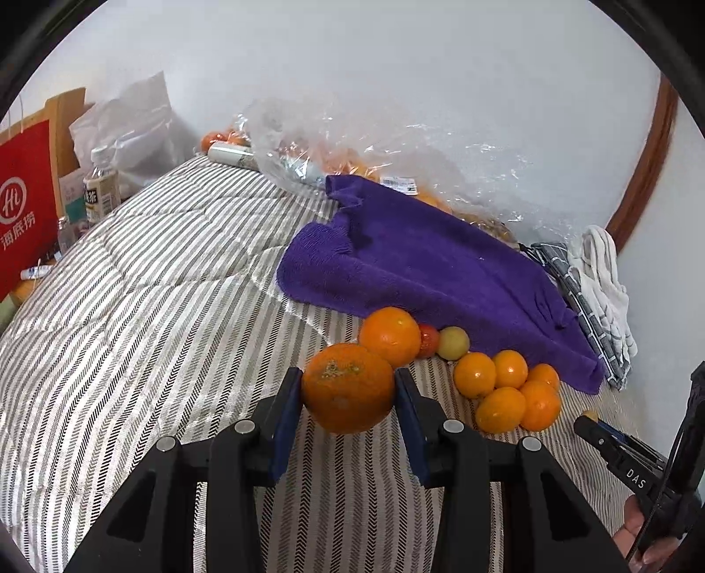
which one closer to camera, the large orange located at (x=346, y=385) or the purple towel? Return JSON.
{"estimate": "large orange"}
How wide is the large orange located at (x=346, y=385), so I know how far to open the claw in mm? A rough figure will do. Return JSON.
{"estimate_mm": 37}
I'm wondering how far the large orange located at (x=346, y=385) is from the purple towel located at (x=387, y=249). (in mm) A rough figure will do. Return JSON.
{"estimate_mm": 197}
